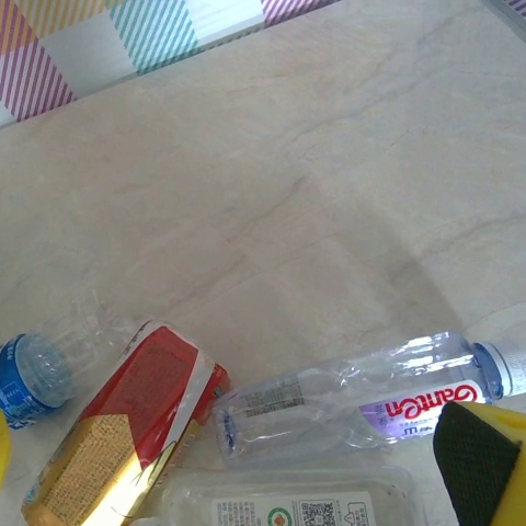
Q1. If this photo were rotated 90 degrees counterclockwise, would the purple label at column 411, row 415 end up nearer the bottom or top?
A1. top

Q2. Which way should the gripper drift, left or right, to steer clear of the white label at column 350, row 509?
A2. left

